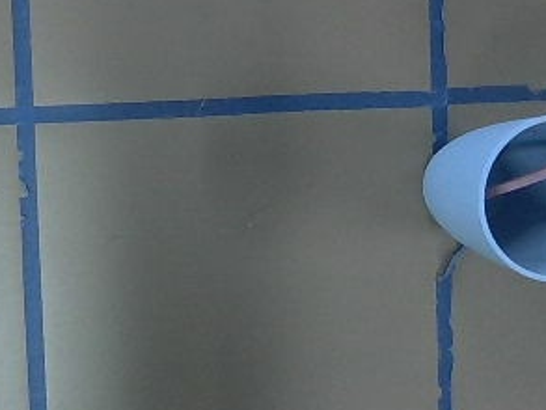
The spot at (274, 66) has a depth from the camera of 0.496 m.
The distance between the camera and the spot at (84, 286) comes out to 0.487 m.
The depth of the spot at (289, 177) is 0.503 m.
The estimated depth of the spot at (211, 258) from the camera is 0.498 m.
The spot at (496, 360) is at a depth of 0.534 m.
Along the camera's viewing axis, the spot at (237, 392) is 0.507 m out.
Looking through the camera, the spot at (364, 109) is about 0.507 m away.
